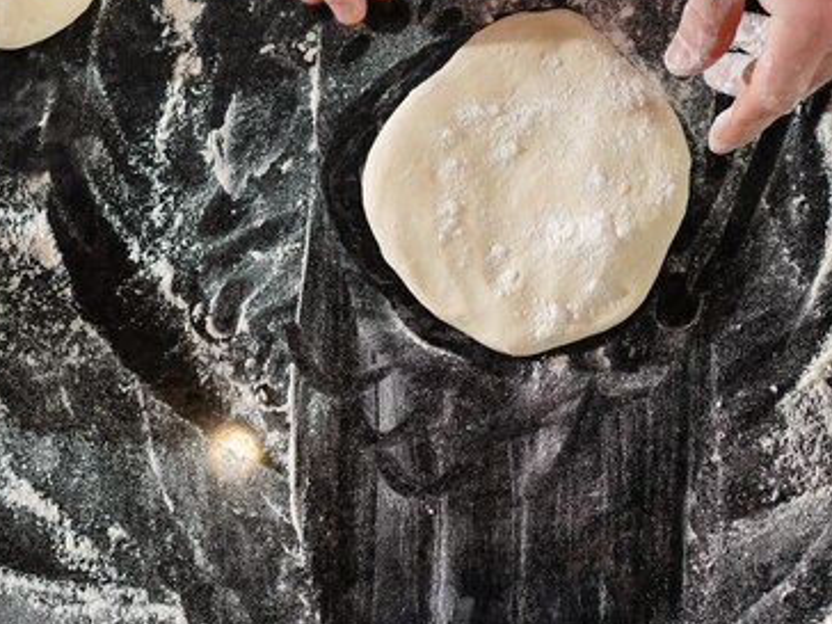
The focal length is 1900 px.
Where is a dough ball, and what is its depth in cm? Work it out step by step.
Location: (529, 186)
Edge pixels: (465, 332), (597, 35)
Size in the image = √((597 - 465)² + (332 - 35)²) = 325 px
Physical size ≈ 13.9 cm
Distance = focal length × physical size / size in the image = 1900 × 13.9 / 325 = 81.3 cm
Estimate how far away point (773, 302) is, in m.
0.809
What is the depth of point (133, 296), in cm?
84.0
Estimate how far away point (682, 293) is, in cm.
81.5
